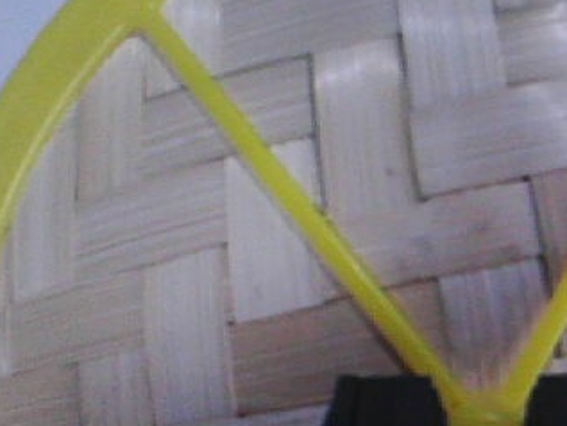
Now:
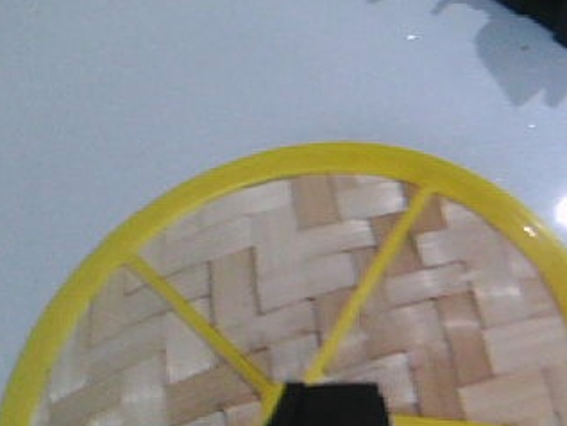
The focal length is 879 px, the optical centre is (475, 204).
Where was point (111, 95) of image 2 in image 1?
out of view
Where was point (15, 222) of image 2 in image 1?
hidden
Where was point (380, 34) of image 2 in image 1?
out of view
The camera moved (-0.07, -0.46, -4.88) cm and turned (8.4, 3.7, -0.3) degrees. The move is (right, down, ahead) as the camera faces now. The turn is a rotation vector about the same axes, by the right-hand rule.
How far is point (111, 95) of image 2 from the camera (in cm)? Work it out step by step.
Same point in image 1: out of view, so can't triangulate
Depth by eye ~ 52.4 cm
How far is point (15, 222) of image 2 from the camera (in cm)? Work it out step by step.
Same point in image 1: hidden, so can't triangulate
Depth by eye ~ 48.7 cm
